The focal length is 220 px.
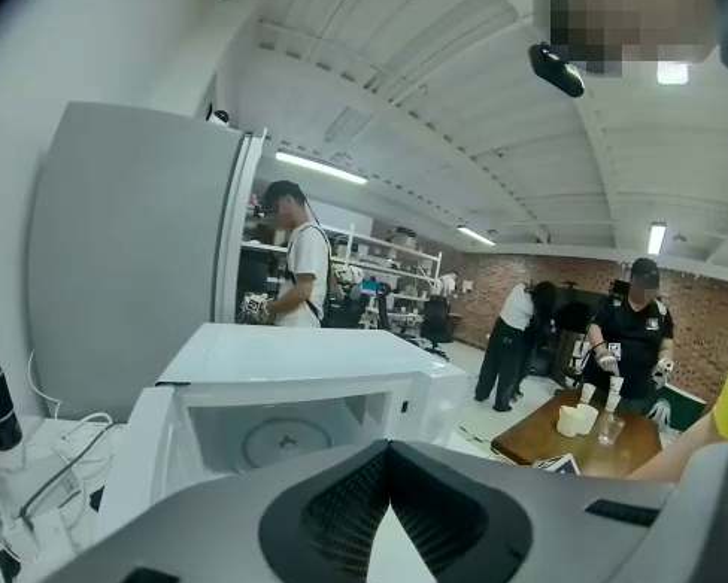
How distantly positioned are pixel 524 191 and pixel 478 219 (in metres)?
1.523

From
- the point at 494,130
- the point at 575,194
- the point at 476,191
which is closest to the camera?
the point at 494,130

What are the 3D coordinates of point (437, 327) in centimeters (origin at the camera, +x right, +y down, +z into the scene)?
(128.5, 61.1, 374.3)

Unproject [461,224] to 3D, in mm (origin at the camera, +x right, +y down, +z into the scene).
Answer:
(2037, -1484, 4505)

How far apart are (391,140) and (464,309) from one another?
3.913m

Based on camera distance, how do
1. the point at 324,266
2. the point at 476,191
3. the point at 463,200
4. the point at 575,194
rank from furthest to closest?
the point at 463,200
the point at 476,191
the point at 575,194
the point at 324,266

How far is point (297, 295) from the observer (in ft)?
3.622

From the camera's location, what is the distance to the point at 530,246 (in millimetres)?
3999

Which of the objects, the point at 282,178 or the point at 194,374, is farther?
the point at 282,178

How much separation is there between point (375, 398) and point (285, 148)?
12.060 ft

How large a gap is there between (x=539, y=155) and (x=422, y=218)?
106.71 inches

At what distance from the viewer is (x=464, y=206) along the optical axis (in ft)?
12.497

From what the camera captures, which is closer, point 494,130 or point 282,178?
point 494,130

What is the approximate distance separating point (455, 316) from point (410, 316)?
218.0 cm

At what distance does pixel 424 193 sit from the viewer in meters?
3.739

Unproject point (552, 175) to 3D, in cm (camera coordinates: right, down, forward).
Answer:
(219.8, -151.2, 207.8)

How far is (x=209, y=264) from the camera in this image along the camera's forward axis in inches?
20.46

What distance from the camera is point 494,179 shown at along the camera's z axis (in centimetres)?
270.6

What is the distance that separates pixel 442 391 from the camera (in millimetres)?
325

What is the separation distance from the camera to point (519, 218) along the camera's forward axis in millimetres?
3208

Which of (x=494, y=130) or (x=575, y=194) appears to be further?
(x=575, y=194)

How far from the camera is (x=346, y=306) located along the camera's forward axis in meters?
1.916

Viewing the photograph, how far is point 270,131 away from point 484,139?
8.350 ft
